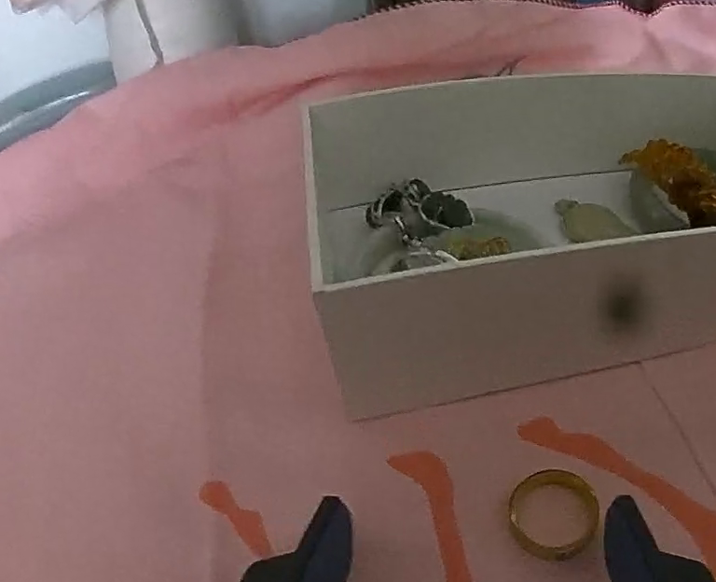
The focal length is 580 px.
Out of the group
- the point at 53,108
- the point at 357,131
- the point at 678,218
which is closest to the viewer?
the point at 678,218

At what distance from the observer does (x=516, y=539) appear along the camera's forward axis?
119 mm

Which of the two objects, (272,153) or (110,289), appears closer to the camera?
(110,289)

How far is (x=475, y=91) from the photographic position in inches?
7.42

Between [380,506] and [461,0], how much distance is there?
0.225 meters

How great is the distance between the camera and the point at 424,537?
12.4 centimetres

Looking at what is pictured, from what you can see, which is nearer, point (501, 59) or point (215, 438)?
point (215, 438)

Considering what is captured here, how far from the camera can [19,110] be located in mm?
333

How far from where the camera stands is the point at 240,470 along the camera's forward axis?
0.144 metres

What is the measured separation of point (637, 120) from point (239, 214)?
0.159 metres

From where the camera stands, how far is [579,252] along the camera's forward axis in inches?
4.62

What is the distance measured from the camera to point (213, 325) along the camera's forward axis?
0.183m

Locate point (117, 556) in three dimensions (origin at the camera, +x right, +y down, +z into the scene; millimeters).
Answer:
(-67, 66, 131)

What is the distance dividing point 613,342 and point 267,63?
19.7 cm

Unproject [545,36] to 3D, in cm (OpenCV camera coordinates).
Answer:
(8.9, -13.4, 26.4)

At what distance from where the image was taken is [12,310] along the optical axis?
20.9 centimetres

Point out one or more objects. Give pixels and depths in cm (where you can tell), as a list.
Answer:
- box [608, 326]: 13.5 cm
- pink cloth [58, 337]: 19.2 cm
- gold ring [550, 513]

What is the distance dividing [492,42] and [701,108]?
0.343 feet
